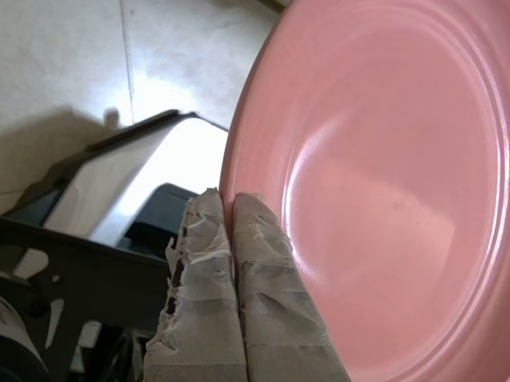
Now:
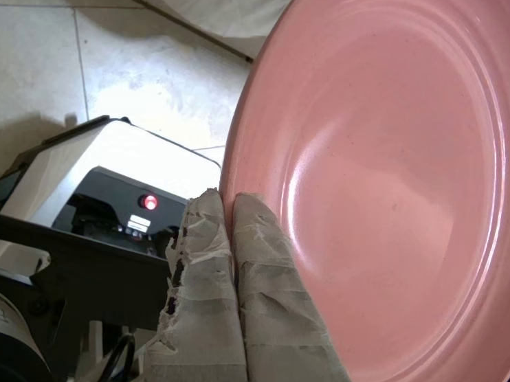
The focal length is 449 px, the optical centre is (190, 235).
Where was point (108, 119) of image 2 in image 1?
[179, 114]
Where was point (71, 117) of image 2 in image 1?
[113, 113]
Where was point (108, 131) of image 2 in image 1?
[180, 132]
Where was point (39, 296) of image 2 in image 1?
on the gripper
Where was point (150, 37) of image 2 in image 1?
[212, 8]
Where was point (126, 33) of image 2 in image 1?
[182, 2]
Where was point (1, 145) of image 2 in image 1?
[21, 151]
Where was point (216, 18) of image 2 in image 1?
out of view
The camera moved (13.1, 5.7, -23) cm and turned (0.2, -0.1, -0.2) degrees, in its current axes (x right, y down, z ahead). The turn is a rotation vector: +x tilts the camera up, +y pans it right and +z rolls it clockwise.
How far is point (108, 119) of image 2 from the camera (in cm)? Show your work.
Match in image 1: (179, 114)
Lens distortion: small
Without the rotation = (179, 114) rotated by (-0.2, 0.1, 0.2) degrees = (180, 116)
Disparity in x = 180 - 108 = 72 px
Pixels from centre = 180 - 190 = -10 px
Depth = (focal length * move right - pixels from centre * move ahead) / disparity = (449 * 13.1 - (-10) * (-23)) / 72 = (5881.9 - 230) / 72 = 5651.9 / 72 = 78.5 cm
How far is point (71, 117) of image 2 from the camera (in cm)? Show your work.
Match in image 1: (113, 113)
Lens distortion: small
Without the rotation = (113, 113) rotated by (-0.2, 0.1, 0.2) degrees = (114, 114)
Disparity in x = 114 - 71 = 43 px
Pixels from centre = 114 - 190 = -76 px
Depth = (focal length * move right - pixels from centre * move ahead) / disparity = (449 * 13.1 - (-76) * (-23)) / 43 = (5881.9 - 1748) / 43 = 4133.9 / 43 = 96.1 cm
